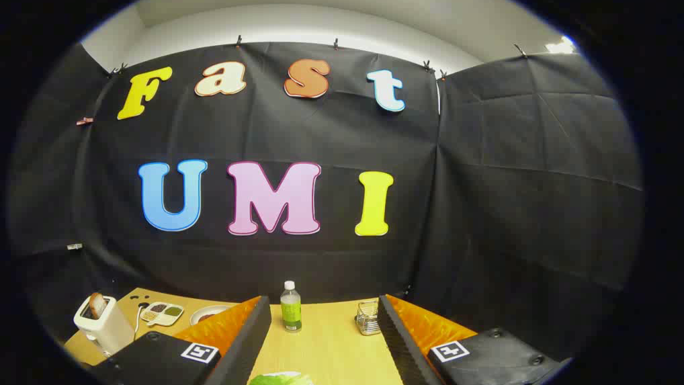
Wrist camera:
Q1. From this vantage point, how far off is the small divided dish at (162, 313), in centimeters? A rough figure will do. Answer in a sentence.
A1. The depth is 46 centimetres.

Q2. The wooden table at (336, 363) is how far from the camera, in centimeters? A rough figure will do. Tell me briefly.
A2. Somewhere near 40 centimetres.

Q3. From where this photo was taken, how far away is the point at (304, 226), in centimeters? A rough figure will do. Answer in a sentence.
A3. The depth is 86 centimetres.

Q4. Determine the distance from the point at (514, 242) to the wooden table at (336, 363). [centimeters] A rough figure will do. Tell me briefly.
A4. Around 76 centimetres.

